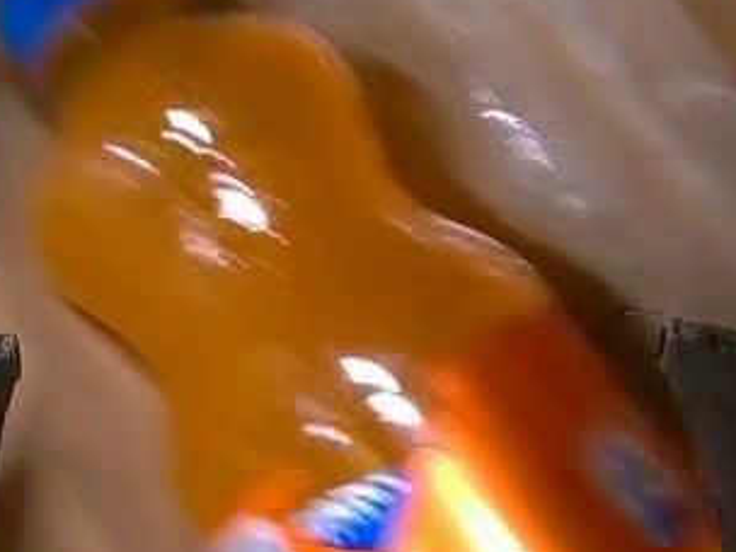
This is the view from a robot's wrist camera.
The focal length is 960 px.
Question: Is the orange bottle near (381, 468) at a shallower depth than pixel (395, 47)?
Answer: yes

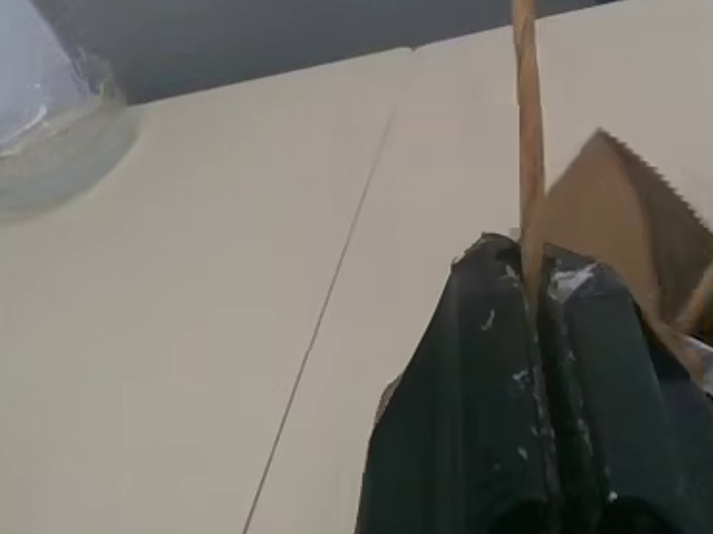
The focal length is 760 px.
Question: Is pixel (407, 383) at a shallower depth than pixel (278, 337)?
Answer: yes

